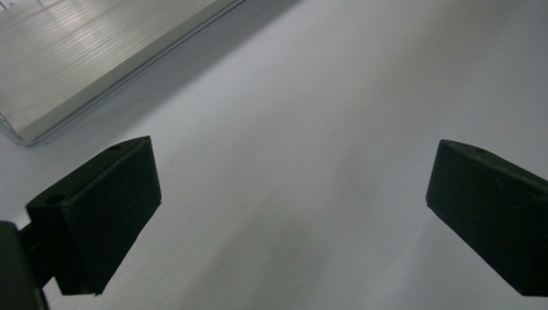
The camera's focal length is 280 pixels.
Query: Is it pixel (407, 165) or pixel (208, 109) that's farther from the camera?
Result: pixel (208, 109)
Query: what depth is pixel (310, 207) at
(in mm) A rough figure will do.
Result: 146
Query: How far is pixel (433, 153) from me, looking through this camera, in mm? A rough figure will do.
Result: 158
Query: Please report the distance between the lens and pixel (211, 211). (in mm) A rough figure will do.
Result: 148
